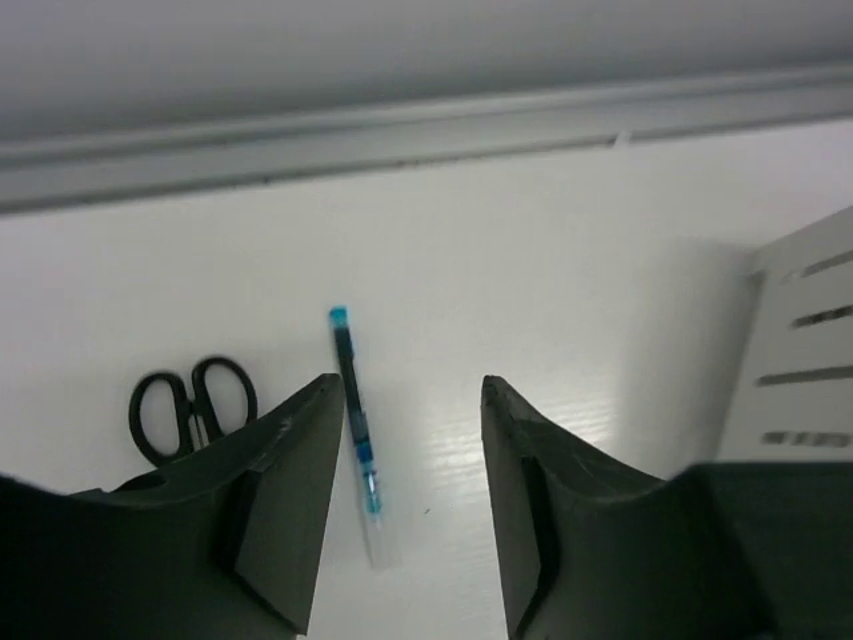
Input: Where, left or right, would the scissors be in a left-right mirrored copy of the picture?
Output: Right
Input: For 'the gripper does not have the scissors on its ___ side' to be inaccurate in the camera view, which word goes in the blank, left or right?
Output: Left
